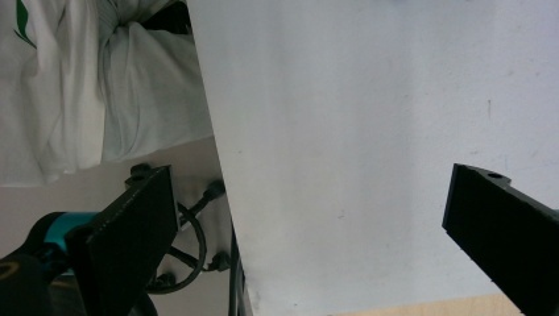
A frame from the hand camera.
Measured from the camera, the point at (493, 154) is 10 inches away.
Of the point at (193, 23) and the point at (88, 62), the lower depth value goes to the point at (193, 23).
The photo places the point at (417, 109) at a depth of 10 inches.
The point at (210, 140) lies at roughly 36 inches from the camera.
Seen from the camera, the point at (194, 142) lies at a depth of 36 inches.
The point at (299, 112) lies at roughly 10 inches from the camera.
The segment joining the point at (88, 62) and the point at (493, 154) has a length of 17 inches.
